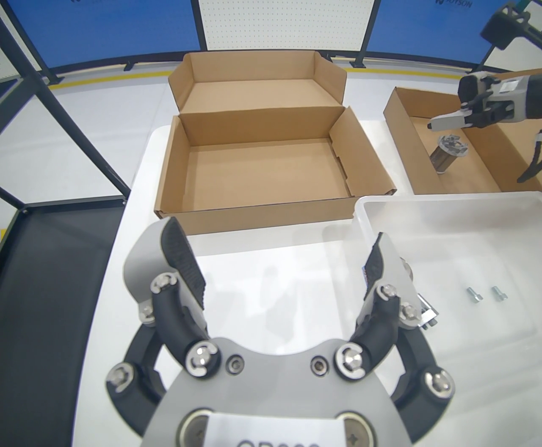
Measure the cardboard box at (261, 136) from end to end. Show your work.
True size ≈ 31.4 cm
Edges: (167, 145), (361, 128)
Size in the image = √((361 − 167)² + (145 − 128)²) = 195 px
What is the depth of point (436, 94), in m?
0.44
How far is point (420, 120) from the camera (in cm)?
47.7
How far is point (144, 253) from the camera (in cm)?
8.6
